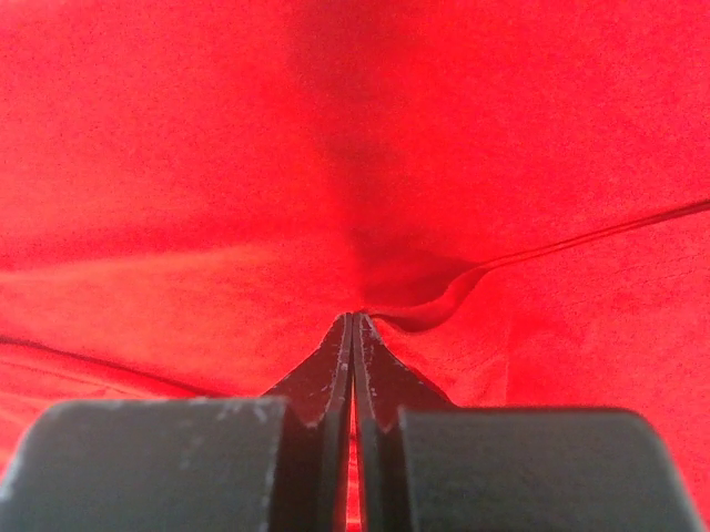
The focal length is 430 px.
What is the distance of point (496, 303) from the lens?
0.550 feet

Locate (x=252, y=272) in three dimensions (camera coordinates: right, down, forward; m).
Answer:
(-0.044, 0.000, 0.183)

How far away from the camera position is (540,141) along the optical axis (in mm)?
137

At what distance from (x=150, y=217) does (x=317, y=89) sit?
0.297 feet

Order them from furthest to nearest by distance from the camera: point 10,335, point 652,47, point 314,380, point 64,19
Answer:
point 10,335
point 64,19
point 652,47
point 314,380

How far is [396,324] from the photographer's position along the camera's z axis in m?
0.180

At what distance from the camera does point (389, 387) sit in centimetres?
8.4

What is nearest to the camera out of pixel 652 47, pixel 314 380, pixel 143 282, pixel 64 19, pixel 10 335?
pixel 314 380

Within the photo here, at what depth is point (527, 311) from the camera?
0.167m

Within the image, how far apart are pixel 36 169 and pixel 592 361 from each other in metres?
0.242

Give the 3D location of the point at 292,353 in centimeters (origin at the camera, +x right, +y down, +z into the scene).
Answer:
(-3.0, 3.8, 20.1)

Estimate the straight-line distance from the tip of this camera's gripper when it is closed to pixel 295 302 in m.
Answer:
0.045

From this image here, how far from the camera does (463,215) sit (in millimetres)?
154

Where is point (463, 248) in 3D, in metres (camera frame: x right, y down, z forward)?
(0.040, -0.009, 0.160)

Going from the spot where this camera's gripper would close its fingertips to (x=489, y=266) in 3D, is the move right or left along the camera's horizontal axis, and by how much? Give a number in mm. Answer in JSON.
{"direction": "right", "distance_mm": 51}

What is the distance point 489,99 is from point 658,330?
10.8cm

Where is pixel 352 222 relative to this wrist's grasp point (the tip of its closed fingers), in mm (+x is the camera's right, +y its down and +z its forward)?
(0, -36, 14)

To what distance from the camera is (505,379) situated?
18.6cm

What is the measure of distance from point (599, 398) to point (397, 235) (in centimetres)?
11.1

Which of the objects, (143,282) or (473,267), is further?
(143,282)

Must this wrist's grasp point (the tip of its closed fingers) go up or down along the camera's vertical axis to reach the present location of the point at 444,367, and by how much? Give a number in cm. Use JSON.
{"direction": "down", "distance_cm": 2.4}

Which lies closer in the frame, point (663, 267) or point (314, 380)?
point (314, 380)

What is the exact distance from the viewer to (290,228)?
170mm

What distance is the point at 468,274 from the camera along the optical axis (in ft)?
0.540

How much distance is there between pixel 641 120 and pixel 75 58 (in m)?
0.189

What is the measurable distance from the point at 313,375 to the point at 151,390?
0.173 meters

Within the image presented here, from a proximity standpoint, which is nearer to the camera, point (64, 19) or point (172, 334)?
point (64, 19)
